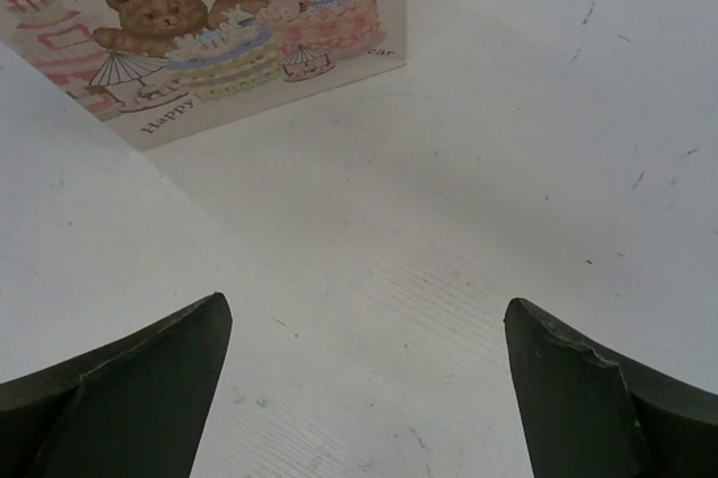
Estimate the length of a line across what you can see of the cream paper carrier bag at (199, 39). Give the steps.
Physical size ≈ 23.0 cm
Edge pixels: (0, 39), (405, 39)
Size in the image = 405 - 0 = 405 px
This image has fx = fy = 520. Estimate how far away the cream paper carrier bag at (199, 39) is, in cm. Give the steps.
Depth = focal length × physical size / size in the image = 520 × 23.0 / 405 = 29.5 cm
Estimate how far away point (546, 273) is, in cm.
34.1
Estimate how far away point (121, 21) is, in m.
0.25
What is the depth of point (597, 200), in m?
0.35
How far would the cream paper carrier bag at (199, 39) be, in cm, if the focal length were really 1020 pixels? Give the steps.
Depth = focal length × physical size / size in the image = 1020 × 23.0 / 405 = 57.9 cm
